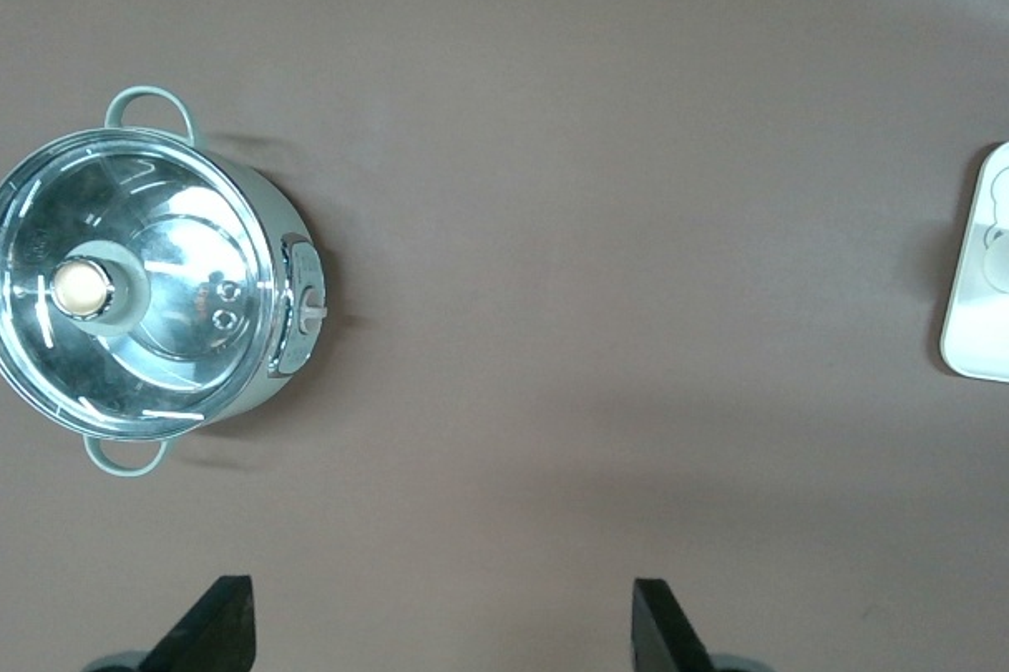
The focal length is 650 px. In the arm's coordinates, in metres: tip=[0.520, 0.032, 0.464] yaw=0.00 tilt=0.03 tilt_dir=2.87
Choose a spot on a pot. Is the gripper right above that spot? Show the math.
Pot: at (140, 307)
Spot straight below the gripper: (487, 395)
Error right in the image ~ -0.249 m
Error up in the image ~ 0.088 m
Image right, in the arm's axes = (cos(yaw), sin(yaw)) = (cos(0.00), sin(0.00)) = (1.000, 0.000)
Image up, in the arm's axes = (-sin(yaw), cos(yaw)) = (0.000, 1.000)
Move = error right * image right + error up * image up = -0.249 * (1.000, 0.000) + 0.088 * (0.000, 1.000) = (-0.249, 0.088) m
Goal = tip + move = (0.520, 0.032) + (-0.249, 0.088) = (0.271, 0.120) m
Distance to move = sqrt((-0.249)**2 + 0.088**2) = 0.264 m
Lined up (within 0.02 m)? 0.264 >= 0.02, so no
